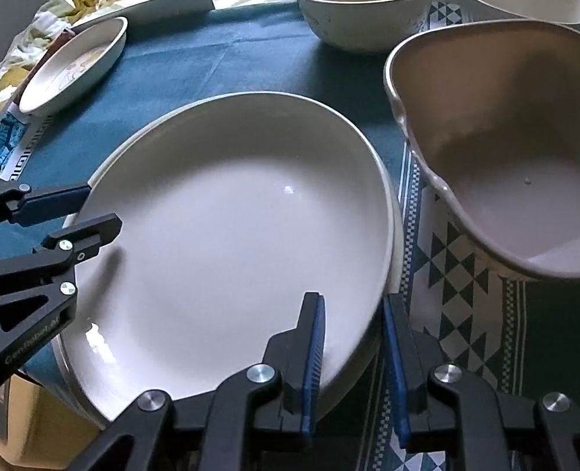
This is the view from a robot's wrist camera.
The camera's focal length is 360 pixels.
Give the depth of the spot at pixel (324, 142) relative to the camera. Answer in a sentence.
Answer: Measured from the camera, the spot at pixel (324, 142) is 173 mm away.
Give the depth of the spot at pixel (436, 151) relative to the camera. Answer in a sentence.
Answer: Measured from the camera, the spot at pixel (436, 151) is 187 mm away.
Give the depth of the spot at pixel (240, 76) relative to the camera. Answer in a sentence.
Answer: Measured from the camera, the spot at pixel (240, 76) is 276 mm away.
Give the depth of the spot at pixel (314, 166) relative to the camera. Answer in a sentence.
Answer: Measured from the camera, the spot at pixel (314, 166) is 177 mm away.
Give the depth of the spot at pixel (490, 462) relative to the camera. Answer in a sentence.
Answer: Measured from the camera, the spot at pixel (490, 462) is 48 mm away.
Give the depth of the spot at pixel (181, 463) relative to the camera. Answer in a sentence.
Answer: Measured from the camera, the spot at pixel (181, 463) is 70 mm away.
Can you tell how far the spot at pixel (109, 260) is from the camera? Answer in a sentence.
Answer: Seen from the camera, the spot at pixel (109, 260) lies at a depth of 182 mm.
